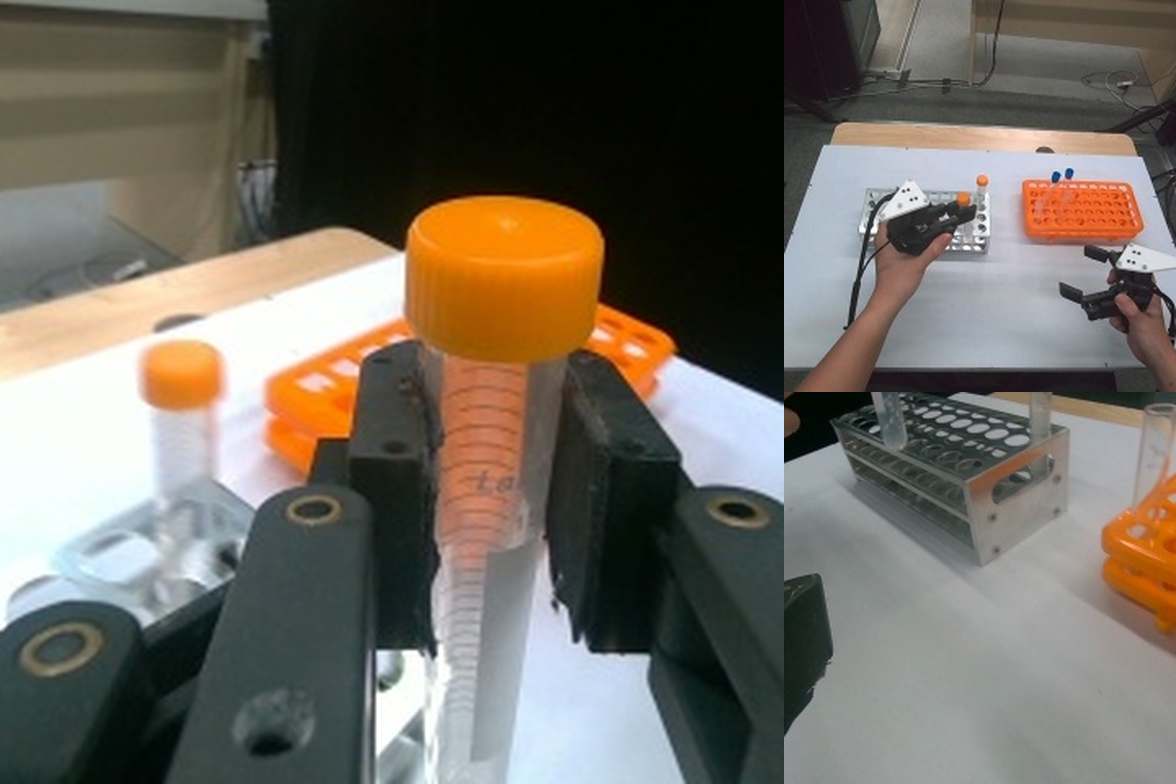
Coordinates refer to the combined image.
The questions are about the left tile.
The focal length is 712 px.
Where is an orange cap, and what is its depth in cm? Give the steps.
Pixel: (504, 279)
Opposite edges: (406, 281), (599, 281)
Size in the image = 599 - 406 = 193 px
Real size ≈ 2.3 cm
Distance = focal length * real size / size in the image = 712 * 2.3 / 193 = 8.5 cm
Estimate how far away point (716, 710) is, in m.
0.070
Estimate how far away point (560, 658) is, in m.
0.285
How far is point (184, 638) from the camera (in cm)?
7.0
